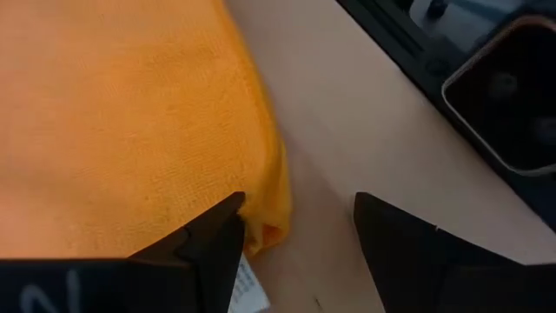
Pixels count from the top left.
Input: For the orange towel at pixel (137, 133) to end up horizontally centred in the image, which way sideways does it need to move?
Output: Right.
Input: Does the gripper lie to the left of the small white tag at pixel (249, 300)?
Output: Nope.
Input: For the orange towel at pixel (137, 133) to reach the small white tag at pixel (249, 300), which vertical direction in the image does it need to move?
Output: Down.
